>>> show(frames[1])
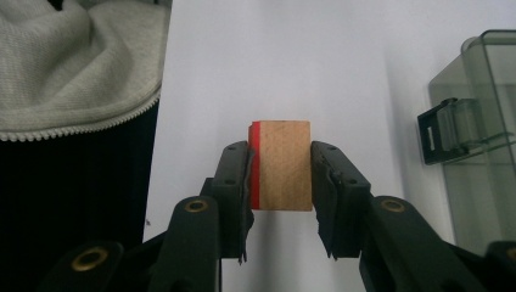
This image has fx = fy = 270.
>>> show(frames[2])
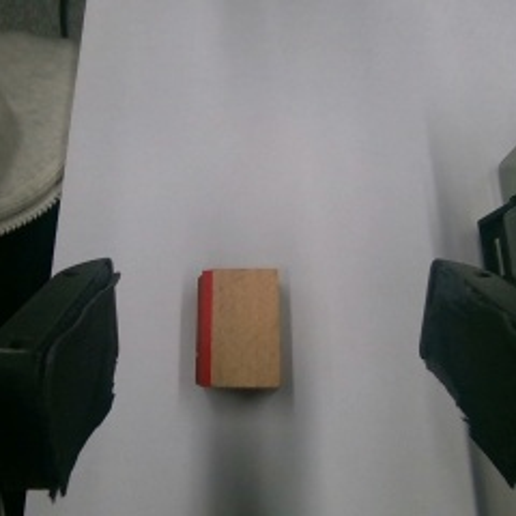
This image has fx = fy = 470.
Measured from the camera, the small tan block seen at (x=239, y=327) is 13.8 cm away.
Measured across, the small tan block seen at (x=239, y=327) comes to 2.4 cm.
